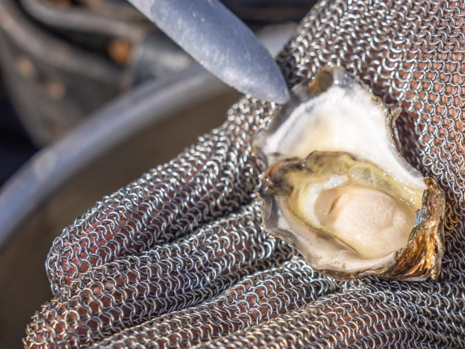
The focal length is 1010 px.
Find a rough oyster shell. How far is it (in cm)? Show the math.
Location: (348, 185)
Endpoints: (292, 94), (411, 278)
Span in the image = sqrt((411 - 292)^2 + (278 - 94)^2) = 219 px
True span ≈ 6.6 cm
Distance = focal length * true span / span in the image = 1010 * 6.6 / 219 = 30.4 cm
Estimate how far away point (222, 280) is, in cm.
29.1
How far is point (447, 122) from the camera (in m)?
0.287
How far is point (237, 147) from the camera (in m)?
0.306
